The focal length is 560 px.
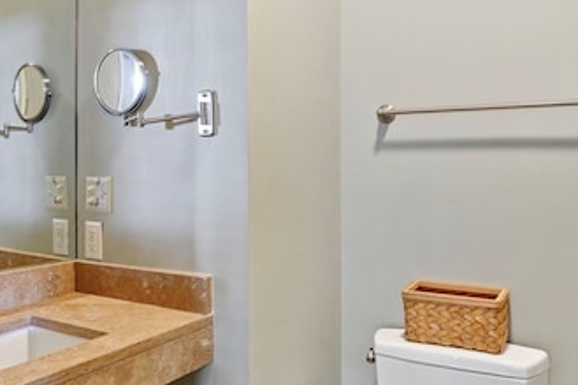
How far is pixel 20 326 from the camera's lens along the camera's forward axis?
4.69ft

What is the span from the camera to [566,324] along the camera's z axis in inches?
64.0

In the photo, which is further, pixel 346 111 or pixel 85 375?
pixel 346 111

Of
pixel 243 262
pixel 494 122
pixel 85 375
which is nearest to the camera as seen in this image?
pixel 85 375

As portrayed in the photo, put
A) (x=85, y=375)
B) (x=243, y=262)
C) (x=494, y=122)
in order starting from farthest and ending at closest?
(x=494, y=122) → (x=243, y=262) → (x=85, y=375)

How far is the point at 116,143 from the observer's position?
5.33 feet

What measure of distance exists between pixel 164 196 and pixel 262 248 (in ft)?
1.05

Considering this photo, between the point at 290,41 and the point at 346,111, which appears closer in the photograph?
the point at 290,41

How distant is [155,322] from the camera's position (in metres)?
1.38

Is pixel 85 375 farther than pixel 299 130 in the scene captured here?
No

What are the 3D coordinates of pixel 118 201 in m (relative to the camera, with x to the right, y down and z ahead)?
(-0.51, 0.03, 1.62)

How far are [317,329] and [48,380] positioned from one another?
2.97ft

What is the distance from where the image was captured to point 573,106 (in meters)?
1.59

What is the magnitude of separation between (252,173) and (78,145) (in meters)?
0.67

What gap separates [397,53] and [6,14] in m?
1.21

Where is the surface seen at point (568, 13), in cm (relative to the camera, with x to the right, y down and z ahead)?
(75, -49, 160)

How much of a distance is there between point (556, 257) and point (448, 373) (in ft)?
1.45

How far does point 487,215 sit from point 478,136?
0.23 m

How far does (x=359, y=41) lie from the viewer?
185cm

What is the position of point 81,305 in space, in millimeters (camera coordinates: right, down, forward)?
(-598, 323, 1551)

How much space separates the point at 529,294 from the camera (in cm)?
166

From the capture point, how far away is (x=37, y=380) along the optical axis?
3.25ft

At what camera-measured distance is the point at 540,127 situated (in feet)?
5.35
